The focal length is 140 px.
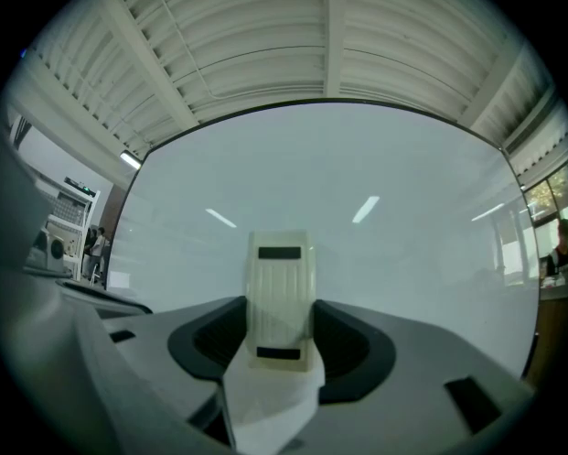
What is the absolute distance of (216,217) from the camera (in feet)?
0.57

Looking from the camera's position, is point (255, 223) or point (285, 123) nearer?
point (255, 223)

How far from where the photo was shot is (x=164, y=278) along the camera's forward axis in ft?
0.53

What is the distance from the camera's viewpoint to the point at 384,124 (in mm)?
178

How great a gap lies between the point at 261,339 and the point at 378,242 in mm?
142

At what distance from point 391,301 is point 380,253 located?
51 mm

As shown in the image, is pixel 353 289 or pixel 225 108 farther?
pixel 225 108

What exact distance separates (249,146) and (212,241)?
0.538 feet

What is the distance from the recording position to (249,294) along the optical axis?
0.09 m

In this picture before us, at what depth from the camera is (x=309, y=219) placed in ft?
0.50

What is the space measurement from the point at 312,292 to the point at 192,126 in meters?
2.02

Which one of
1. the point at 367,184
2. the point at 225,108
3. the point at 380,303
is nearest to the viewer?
the point at 380,303

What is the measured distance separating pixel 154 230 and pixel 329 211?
0.29 meters

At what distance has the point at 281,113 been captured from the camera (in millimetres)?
224

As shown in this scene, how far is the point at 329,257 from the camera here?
0.446 ft

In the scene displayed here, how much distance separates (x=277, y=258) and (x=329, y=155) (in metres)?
0.16

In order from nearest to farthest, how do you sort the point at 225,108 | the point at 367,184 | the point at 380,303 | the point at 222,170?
the point at 380,303, the point at 367,184, the point at 222,170, the point at 225,108

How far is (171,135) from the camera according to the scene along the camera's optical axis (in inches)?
54.75

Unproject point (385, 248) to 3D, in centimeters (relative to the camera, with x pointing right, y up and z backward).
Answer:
(10.7, -2.2, -12.7)

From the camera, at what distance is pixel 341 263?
13.2 cm

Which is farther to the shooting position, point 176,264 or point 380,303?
point 176,264

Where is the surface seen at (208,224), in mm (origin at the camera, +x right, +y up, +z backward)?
(-102, 4, -173)

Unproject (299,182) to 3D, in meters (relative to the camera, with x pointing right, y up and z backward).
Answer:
(0.020, 0.056, -0.168)
